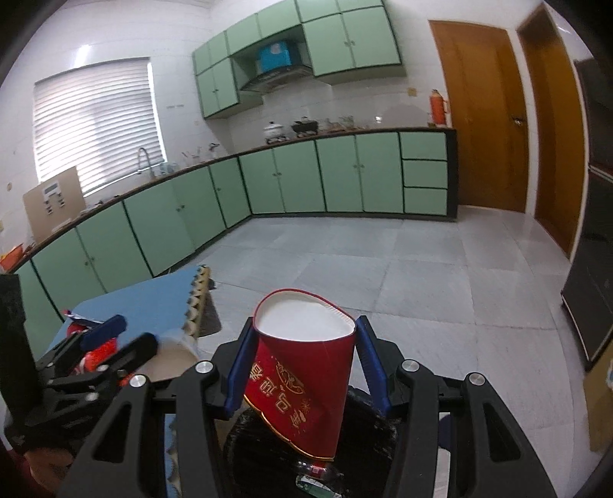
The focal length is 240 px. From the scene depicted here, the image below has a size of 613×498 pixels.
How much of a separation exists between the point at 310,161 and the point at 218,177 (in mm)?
929

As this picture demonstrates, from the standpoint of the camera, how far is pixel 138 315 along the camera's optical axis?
16.15 inches

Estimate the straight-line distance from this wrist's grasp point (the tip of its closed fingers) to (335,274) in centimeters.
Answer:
125.4

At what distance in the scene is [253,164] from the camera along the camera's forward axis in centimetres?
228.1

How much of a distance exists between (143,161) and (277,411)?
100.05 inches

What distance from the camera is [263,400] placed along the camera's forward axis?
122 millimetres

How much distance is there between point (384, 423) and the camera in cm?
34.1

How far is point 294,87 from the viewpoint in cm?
214.3

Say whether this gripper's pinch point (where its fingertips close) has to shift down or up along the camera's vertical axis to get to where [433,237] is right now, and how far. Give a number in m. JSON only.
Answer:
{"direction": "up", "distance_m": 0.210}

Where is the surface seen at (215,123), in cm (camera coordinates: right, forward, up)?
(-121.5, 252.9, 181.0)

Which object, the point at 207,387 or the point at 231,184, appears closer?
the point at 207,387

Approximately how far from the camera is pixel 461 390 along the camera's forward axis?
6.4 centimetres

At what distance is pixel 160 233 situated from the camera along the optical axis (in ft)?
5.388

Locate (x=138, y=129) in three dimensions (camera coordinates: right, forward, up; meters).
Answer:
(-1.729, 1.655, 1.345)

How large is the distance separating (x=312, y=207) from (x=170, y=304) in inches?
76.90

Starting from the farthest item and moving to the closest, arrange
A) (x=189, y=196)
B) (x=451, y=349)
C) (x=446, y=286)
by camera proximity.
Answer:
(x=189, y=196) > (x=446, y=286) > (x=451, y=349)

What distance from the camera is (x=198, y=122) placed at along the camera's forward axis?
2301mm

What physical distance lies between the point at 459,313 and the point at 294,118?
2511 mm

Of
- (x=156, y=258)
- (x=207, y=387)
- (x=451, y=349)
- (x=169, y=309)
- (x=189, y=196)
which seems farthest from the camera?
(x=189, y=196)

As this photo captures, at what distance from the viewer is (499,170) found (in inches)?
64.14

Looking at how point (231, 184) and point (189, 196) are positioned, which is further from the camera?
point (231, 184)

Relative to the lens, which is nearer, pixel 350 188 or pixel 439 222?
pixel 439 222

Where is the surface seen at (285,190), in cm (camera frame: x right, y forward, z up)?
(-22.1, 227.5, 70.8)

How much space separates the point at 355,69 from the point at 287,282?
1.818 meters

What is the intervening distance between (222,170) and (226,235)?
680 millimetres

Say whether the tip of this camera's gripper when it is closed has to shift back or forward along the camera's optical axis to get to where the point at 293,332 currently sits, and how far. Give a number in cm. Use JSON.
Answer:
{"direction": "back", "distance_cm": 2.1}

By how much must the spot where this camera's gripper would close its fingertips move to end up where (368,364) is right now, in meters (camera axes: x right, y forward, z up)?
(0.025, -0.038, -0.008)
